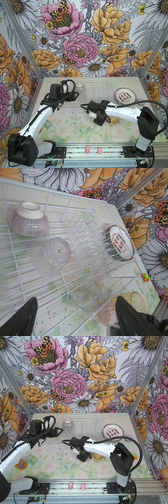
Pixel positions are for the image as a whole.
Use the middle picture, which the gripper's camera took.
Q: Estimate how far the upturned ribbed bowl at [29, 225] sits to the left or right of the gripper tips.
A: The left/right gap between the gripper fingers and the upturned ribbed bowl at [29, 225] measures 12.3 cm to the left.
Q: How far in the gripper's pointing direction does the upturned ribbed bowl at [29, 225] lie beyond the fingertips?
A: Projected onto the approach axis, the distance from the fingertips to the upturned ribbed bowl at [29, 225] comes to 19.0 cm.
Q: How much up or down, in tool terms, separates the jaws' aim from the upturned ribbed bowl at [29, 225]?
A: For the arm to point straight at the upturned ribbed bowl at [29, 225], its up/down shift in the gripper's own frame is 2.9 cm up.
